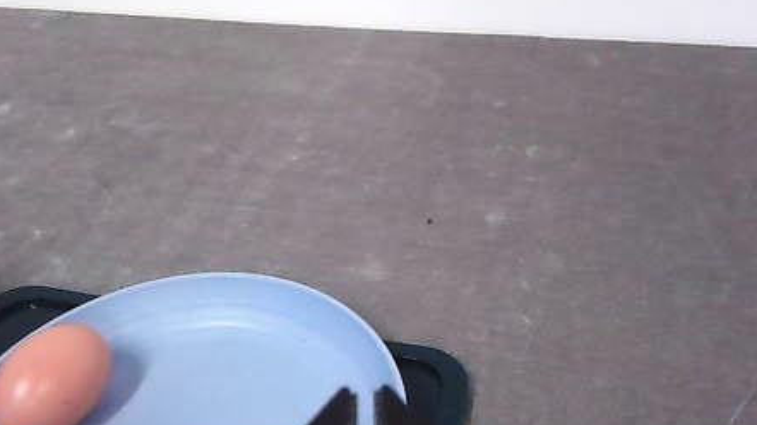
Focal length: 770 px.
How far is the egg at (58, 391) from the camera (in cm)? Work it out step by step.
Real size ~ 4.4 cm
Edge pixels: (14, 348), (84, 417)
Size in the image = sqrt((84 - 14)**2 + (417 - 348)**2) = 98 px
Distance = focal length * real size / size in the image = 770 * 4.4 / 98 = 34.6 cm
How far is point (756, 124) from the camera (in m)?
0.559
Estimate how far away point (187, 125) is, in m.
0.600
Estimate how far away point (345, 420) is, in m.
0.108
